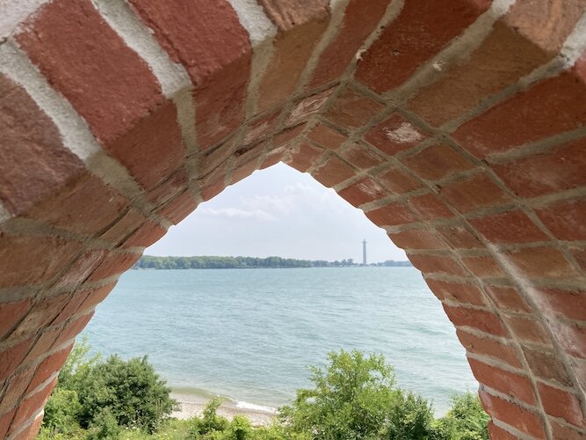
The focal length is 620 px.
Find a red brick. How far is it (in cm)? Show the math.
Location: (481, 72)
Edges: (422, 116), (539, 14)
Span in pixels = sqrt((539 - 422)^2 + (116 - 14)^2) = 155 px
Physical span ≈ 16.8 cm
Distance = focal length * physical span / span in pixels = 620 * 16.8 / 155 = 67.2 cm
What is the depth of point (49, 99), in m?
0.64
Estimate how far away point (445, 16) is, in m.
0.66
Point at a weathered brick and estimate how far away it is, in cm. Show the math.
Location: (509, 228)
Edges: (470, 223), (548, 238)
Span in pixels = sqrt((548 - 470)^2 + (238 - 223)^2) = 79 px
Physical span ≈ 9.0 cm
Distance = focal length * physical span / span in pixels = 620 * 9.0 / 79 = 70.6 cm
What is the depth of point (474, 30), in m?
0.66
